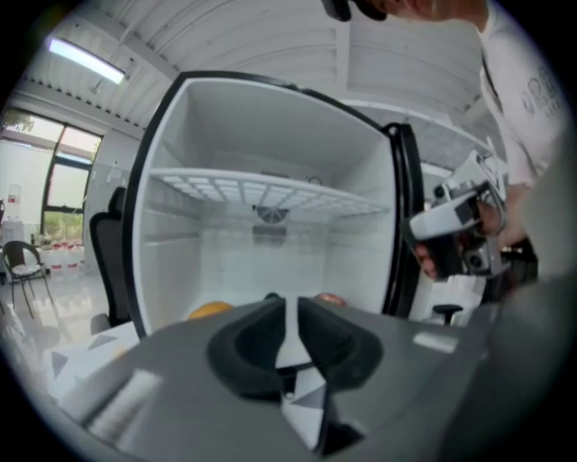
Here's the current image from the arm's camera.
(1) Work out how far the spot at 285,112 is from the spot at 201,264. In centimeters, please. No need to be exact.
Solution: My estimate is 37 centimeters.
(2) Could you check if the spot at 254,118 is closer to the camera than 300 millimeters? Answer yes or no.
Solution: Yes
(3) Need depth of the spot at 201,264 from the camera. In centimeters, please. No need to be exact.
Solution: I'd estimate 30 centimeters.
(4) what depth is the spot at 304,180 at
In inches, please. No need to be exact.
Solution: Roughly 15 inches from the viewpoint.
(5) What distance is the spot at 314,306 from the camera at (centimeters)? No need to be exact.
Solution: 9 centimeters from the camera.
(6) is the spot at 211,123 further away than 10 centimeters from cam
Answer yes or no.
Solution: Yes
